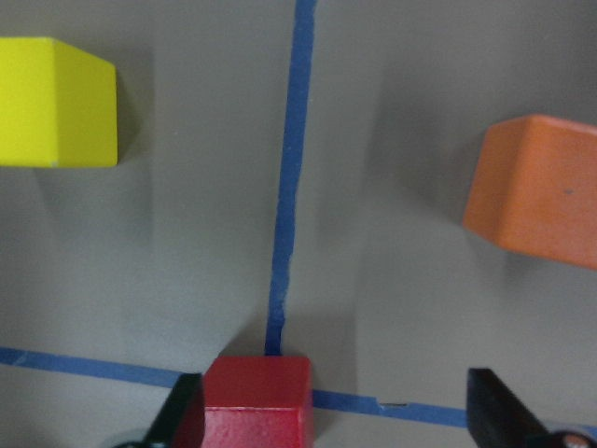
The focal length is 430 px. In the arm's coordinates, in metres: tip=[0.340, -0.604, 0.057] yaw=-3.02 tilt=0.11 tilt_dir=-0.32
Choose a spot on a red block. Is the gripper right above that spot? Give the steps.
Red block: at (257, 396)
Where the gripper would land: (335, 332)
Offset right in the image ≈ -0.033 m
Offset up in the image ≈ -0.017 m
Image right, in the arm's axes = (cos(yaw), sin(yaw)) = (cos(-3.02), sin(-3.02)) = (-0.993, -0.121)
Image up, in the arm's axes = (-sin(yaw), cos(yaw)) = (0.121, -0.993)
Move = offset right × image right + offset up × image up = -0.033 × (-0.993, -0.121) + (-0.017) × (0.121, -0.993) = (0.031, 0.021) m
Goal = tip + move = (0.340, -0.604) + (0.031, 0.021) = (0.371, -0.583) m
Distance to move = √(0.031² + 0.021²) = 0.037 m
Lined up (within 0.02 m)? 0.037 ≥ 0.02, so no
